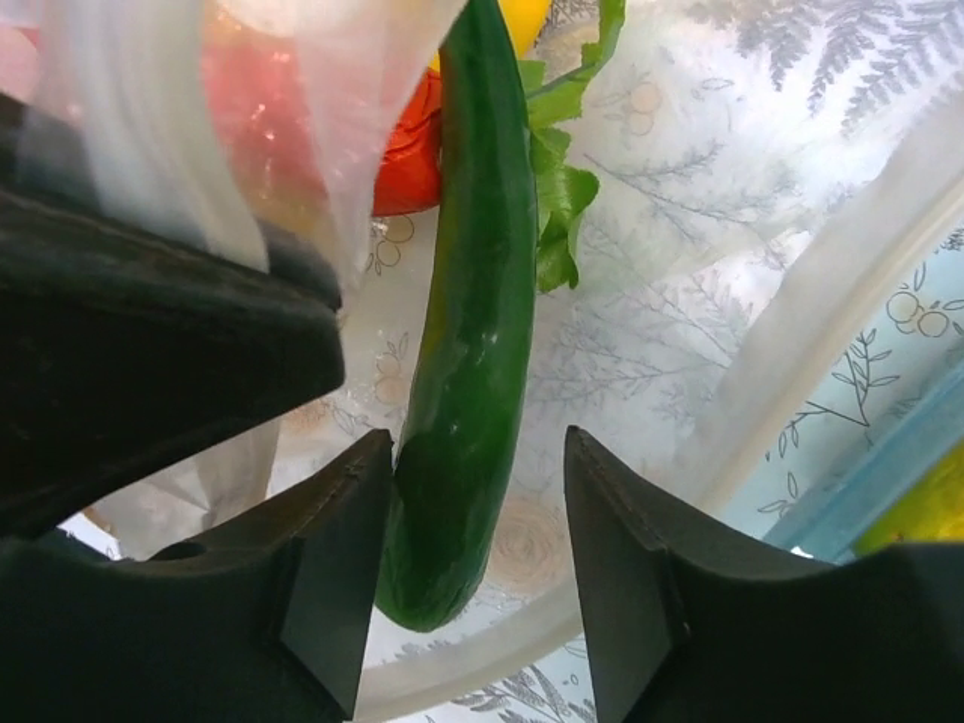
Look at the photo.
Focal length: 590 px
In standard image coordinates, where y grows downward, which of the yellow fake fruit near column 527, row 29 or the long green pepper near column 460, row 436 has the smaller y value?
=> the yellow fake fruit
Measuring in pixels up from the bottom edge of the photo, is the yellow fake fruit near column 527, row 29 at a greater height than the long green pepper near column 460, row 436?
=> yes
